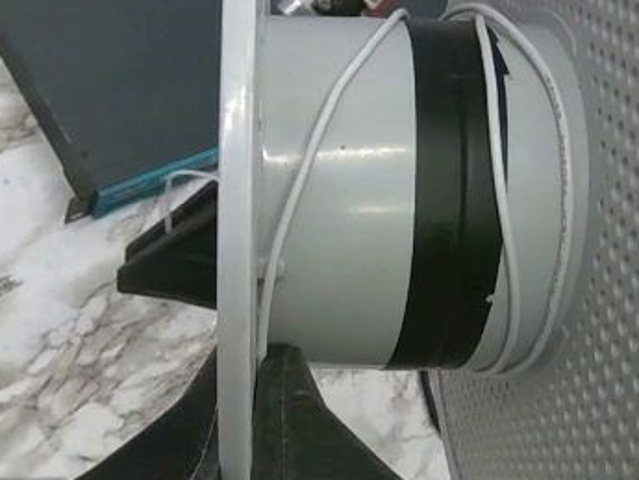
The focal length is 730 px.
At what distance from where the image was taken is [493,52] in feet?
0.475

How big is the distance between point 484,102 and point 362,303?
44mm

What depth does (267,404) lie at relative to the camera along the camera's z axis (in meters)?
0.106

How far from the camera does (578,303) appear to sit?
13.6cm

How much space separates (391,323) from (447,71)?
0.050 meters

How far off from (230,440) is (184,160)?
1.628 ft

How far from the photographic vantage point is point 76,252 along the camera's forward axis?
1.792 ft

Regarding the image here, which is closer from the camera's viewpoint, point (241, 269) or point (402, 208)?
point (241, 269)

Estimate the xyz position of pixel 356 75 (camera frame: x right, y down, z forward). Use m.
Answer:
(0.007, -0.031, 0.139)

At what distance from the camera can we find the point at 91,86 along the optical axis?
0.558 m

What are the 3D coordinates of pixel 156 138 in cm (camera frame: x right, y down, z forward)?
(-12.7, -7.9, 56.4)

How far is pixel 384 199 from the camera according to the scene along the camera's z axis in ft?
0.440

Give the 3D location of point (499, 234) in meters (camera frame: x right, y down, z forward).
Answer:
(0.033, -0.001, 0.136)

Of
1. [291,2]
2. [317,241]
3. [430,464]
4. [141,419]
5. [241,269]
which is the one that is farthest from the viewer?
[430,464]

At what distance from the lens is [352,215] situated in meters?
0.134

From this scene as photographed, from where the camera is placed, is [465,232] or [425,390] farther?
[425,390]

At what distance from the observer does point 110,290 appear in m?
0.545

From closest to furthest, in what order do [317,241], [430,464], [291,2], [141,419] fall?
[317,241] → [291,2] → [141,419] → [430,464]

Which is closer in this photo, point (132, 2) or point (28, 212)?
point (28, 212)

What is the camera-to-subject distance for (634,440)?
0.117 m

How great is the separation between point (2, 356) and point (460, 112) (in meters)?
0.447

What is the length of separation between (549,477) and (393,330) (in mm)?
43

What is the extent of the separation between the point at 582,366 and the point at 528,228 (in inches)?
1.06
